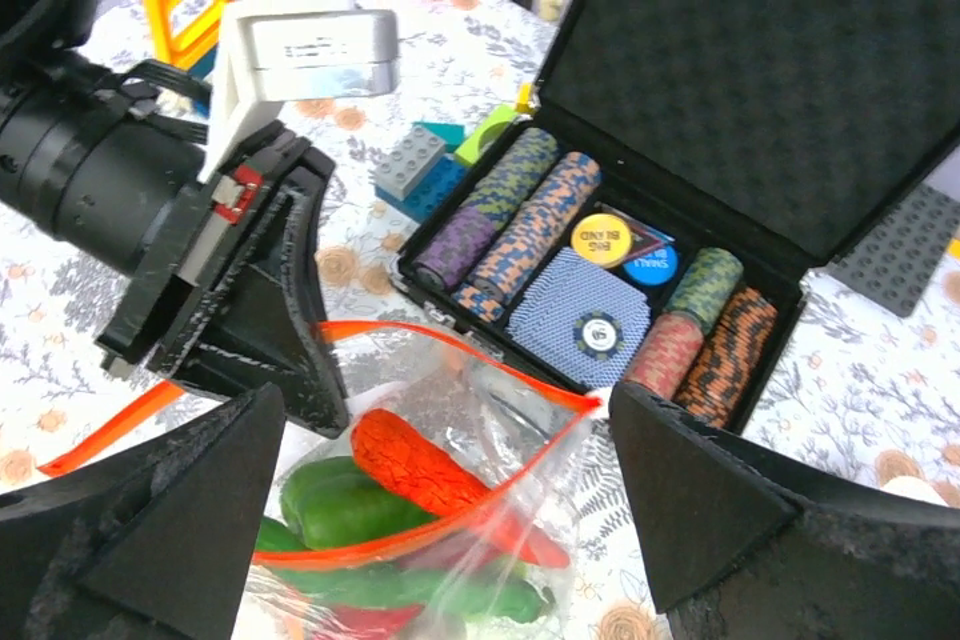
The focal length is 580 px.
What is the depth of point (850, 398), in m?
0.483
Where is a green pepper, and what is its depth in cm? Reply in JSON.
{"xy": [378, 586], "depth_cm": 25.9}
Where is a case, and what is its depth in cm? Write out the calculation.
Location: (766, 116)
Edge pixels: (552, 48), (846, 251)
Span in pixels = √((846 − 552)² + (251 − 48)²) = 357 px
Actual span ≈ 29.6 cm
Depth = focal length × actual span ÷ span in pixels = 580 × 29.6 ÷ 357 = 48.1 cm
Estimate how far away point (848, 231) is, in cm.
46.0
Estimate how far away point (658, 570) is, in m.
0.117
